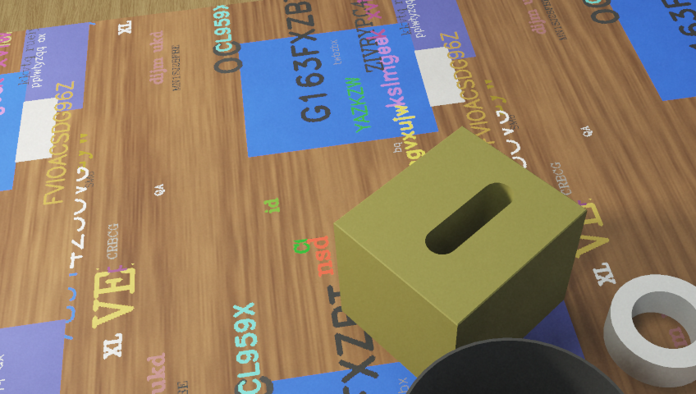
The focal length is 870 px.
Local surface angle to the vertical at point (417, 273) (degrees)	90
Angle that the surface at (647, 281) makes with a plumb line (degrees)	90
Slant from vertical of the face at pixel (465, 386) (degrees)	1
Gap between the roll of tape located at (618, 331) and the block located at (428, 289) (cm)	2.3
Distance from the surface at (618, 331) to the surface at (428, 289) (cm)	10.7
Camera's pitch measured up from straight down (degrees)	40
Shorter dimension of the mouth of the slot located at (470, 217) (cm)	1.5
